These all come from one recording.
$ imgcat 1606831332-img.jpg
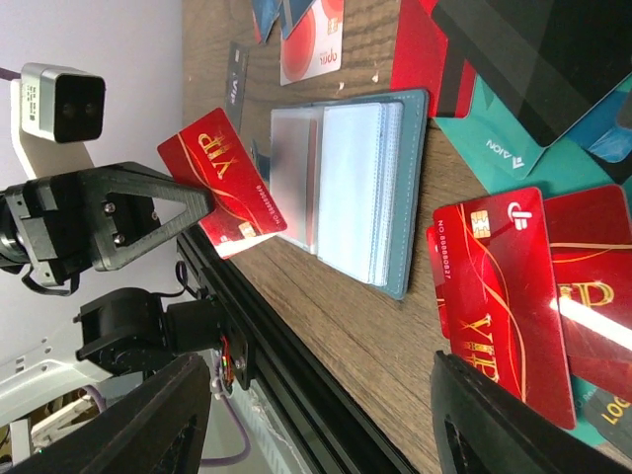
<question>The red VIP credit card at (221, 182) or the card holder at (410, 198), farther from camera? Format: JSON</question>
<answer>{"estimate": "red VIP credit card"}</answer>
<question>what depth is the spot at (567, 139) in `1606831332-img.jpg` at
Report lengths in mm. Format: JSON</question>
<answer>{"estimate_mm": 129}</answer>
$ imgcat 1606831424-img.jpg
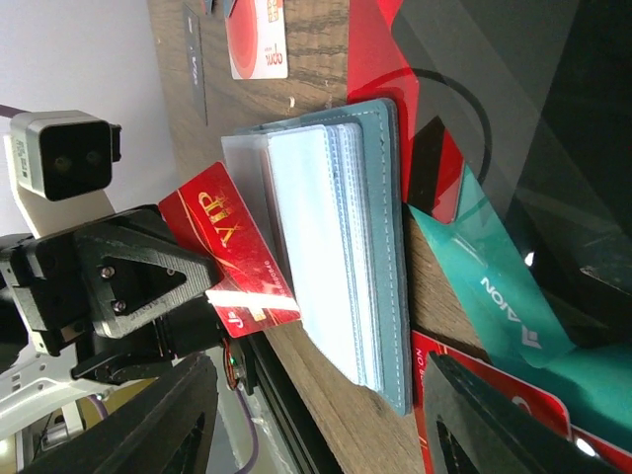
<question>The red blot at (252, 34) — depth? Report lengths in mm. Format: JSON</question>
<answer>{"estimate_mm": 192}</answer>
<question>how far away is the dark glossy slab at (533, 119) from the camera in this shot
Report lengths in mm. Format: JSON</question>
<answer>{"estimate_mm": 70}</answer>
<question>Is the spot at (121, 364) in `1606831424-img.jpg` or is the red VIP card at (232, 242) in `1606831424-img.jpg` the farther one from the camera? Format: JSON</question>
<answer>{"estimate": "spot at (121, 364) in `1606831424-img.jpg`"}</answer>
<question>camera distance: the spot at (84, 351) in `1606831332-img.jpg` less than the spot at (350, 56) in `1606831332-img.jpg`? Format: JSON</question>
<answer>{"estimate": false}</answer>
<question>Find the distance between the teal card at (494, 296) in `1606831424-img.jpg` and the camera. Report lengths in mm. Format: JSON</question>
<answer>{"estimate_mm": 89}</answer>
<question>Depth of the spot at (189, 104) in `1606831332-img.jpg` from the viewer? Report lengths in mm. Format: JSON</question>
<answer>{"estimate_mm": 566}</answer>
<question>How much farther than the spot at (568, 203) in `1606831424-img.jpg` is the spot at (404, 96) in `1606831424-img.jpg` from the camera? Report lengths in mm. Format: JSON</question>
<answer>{"estimate_mm": 34}</answer>
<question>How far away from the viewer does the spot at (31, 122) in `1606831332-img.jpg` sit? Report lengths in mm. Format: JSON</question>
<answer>{"estimate_mm": 226}</answer>
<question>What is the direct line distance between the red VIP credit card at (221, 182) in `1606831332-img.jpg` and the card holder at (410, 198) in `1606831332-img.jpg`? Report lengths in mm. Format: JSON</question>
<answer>{"estimate_mm": 122}</answer>
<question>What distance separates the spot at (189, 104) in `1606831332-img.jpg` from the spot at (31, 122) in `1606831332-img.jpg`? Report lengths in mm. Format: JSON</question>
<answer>{"estimate_mm": 364}</answer>
